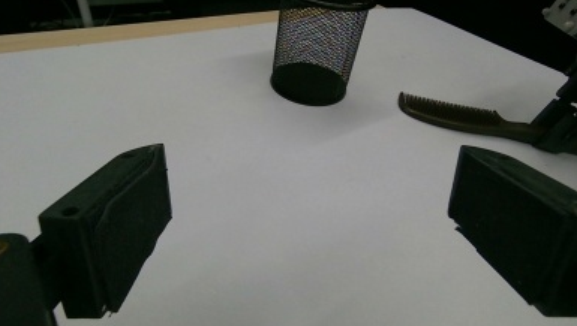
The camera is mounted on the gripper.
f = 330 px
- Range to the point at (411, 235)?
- 22.4 centimetres
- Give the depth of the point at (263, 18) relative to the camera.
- 54.4 centimetres
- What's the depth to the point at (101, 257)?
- 6.5 centimetres
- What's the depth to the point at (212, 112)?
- 29.6 centimetres
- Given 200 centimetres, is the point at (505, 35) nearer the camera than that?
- yes
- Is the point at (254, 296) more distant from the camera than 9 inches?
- no
